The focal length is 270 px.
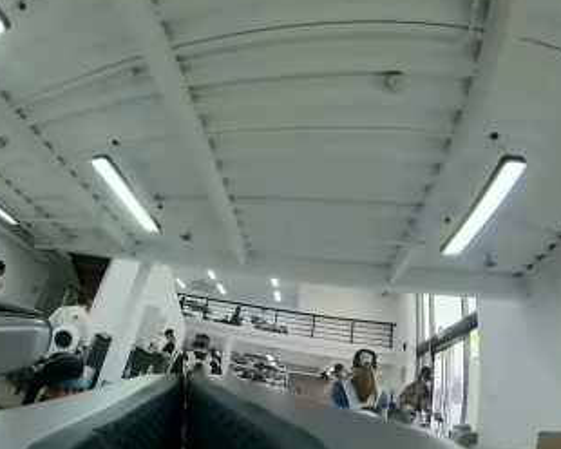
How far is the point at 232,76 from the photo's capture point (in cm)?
179.3

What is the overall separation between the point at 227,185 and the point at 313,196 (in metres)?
0.89

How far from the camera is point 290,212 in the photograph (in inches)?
122.00

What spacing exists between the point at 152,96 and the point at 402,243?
9.585 ft

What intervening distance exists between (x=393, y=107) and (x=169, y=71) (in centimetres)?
158.5

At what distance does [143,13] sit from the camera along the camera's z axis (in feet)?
4.26

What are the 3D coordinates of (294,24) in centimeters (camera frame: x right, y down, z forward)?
(15.4, -119.3, 150.3)

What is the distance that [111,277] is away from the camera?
162.75 inches

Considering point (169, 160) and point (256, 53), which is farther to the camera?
point (169, 160)

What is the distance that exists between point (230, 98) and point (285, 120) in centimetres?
44.5

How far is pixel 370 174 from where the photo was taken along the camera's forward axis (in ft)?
8.23

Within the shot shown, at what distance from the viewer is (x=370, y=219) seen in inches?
120.53

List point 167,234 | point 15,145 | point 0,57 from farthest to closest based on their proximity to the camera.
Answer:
point 167,234 → point 15,145 → point 0,57

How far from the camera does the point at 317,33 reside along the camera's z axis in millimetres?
1544

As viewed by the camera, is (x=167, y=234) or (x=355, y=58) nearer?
(x=355, y=58)

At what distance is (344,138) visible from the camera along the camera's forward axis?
7.235 ft

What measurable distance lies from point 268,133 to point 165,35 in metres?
1.07

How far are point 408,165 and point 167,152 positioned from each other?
2.17 m

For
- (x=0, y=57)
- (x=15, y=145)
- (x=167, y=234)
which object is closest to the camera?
(x=0, y=57)

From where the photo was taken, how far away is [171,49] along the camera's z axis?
5.183 feet

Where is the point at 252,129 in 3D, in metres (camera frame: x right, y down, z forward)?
(-0.200, -0.772, 2.179)

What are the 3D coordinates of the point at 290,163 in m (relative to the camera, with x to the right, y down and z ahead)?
(0.100, -0.539, 2.487)
